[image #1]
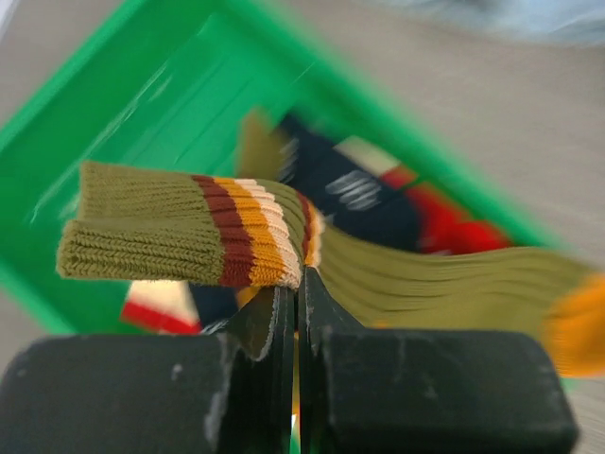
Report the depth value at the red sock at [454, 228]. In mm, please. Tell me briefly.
Estimated at 247 mm.
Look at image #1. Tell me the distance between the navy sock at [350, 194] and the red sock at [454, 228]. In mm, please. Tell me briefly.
Around 74 mm, point to point.
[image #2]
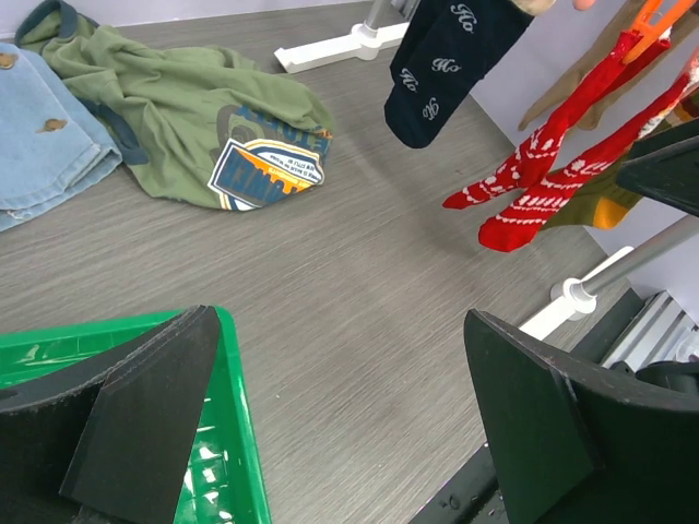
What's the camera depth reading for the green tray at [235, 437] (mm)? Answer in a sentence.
It's 359 mm away.
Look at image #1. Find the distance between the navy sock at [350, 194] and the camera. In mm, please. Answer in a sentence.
It's roughly 263 mm from the lens.
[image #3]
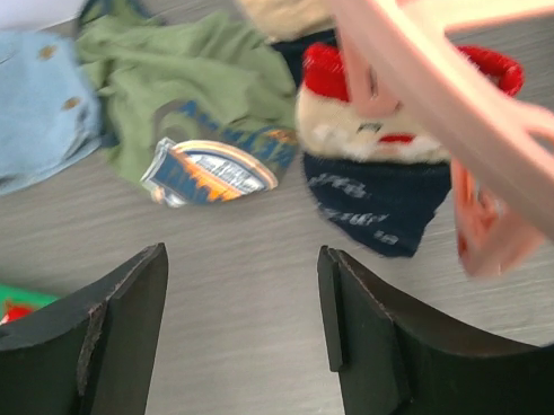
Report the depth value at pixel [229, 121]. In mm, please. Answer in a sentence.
I'd estimate 449 mm.
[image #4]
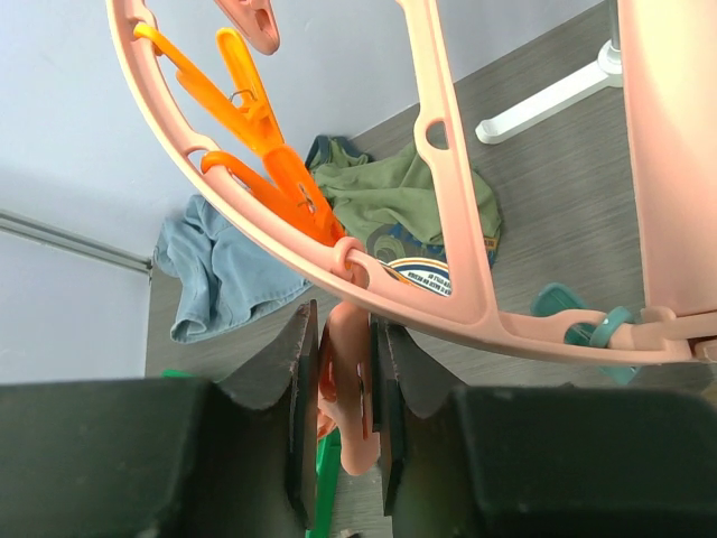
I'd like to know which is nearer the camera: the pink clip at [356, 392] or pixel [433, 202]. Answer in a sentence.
Pretty sure it's the pink clip at [356, 392].
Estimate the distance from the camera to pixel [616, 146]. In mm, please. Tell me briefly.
Estimated at 509 mm.
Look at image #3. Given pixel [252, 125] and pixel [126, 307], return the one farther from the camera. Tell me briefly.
Pixel [252, 125], I'd say.
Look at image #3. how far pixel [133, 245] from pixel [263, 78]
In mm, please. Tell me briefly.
Just about 246 mm.
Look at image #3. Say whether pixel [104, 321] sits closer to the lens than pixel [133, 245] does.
yes
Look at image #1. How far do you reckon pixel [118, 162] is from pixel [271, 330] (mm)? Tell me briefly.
approx 265 mm
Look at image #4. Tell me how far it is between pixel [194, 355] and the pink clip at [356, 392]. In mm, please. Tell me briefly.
Approximately 752 mm.
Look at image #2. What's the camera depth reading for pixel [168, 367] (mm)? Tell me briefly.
108 mm from the camera.
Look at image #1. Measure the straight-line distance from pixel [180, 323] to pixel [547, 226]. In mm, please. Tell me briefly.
About 289 mm.
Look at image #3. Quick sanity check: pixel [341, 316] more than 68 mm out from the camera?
yes
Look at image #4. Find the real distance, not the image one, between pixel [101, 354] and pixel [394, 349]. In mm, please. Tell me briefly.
approx 960 mm
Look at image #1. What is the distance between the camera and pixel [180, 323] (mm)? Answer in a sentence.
Pixel [180, 323] sits about 249 mm away.
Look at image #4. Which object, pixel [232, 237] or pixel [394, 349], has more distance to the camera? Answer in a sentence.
Pixel [232, 237] sits farther back.
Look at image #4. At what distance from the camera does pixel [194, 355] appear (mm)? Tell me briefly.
About 807 mm from the camera.
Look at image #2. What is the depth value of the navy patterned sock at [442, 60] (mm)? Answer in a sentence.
The depth is 445 mm.
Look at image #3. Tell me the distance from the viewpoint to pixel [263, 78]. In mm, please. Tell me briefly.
Estimated at 468 mm.
